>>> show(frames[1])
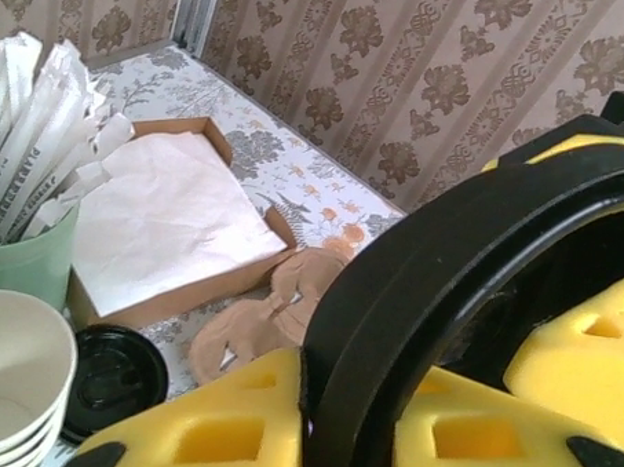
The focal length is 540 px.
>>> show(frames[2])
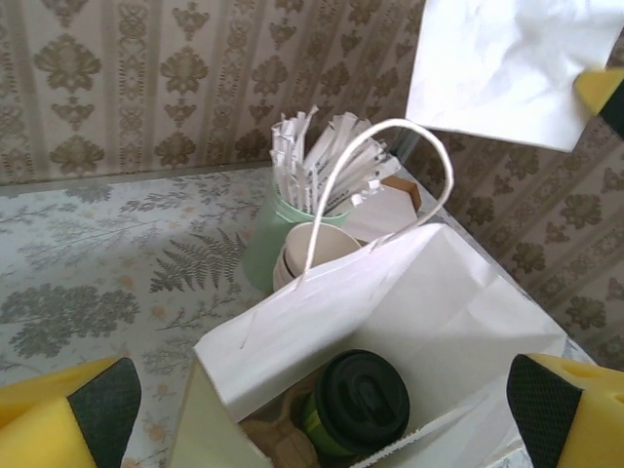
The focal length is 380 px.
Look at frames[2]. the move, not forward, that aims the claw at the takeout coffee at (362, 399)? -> Just 3.9 centimeters to the right and 19.8 centimeters down.
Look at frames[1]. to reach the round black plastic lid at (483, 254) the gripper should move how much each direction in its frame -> 1.6 centimeters to the right, 3.6 centimeters up and 1.5 centimeters back from the fingertips.
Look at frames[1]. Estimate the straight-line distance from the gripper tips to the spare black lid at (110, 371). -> roughly 38.9 centimeters
